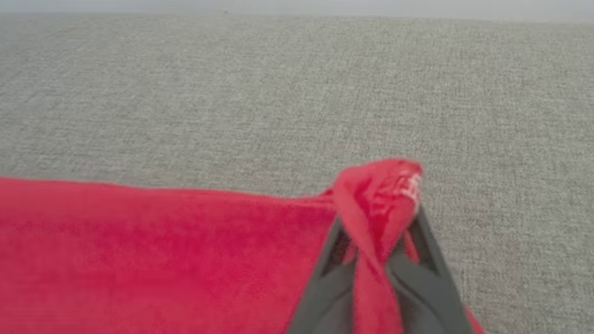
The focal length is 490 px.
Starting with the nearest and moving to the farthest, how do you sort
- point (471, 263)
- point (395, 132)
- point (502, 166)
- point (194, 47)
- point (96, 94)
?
point (471, 263) → point (502, 166) → point (395, 132) → point (96, 94) → point (194, 47)

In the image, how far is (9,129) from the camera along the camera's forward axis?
9.03 inches

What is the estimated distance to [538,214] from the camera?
0.533ft

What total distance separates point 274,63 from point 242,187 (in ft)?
0.29

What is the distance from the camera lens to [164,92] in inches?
9.44

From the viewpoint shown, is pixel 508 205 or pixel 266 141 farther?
pixel 266 141

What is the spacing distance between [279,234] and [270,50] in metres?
0.14

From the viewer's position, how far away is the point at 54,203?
0.586 ft

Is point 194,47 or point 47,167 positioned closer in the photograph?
point 47,167

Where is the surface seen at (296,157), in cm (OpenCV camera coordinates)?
(0.0, -0.4, 19.6)

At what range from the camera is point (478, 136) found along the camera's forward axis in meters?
0.19

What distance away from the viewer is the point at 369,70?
239 millimetres

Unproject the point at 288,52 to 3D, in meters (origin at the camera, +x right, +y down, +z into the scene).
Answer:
(-0.004, -0.060, 0.259)

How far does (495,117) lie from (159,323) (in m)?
0.15

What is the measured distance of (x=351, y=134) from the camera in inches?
7.98

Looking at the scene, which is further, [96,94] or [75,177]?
[96,94]

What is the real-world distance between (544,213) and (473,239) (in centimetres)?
2.9

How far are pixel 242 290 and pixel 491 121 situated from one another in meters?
0.13

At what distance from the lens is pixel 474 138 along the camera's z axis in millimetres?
194

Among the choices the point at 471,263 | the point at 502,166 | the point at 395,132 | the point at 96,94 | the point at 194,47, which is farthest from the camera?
the point at 194,47

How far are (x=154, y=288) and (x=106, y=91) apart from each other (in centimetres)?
12.6

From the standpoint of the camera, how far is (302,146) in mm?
201

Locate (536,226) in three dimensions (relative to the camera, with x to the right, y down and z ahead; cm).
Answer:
(8.2, 2.1, 15.9)
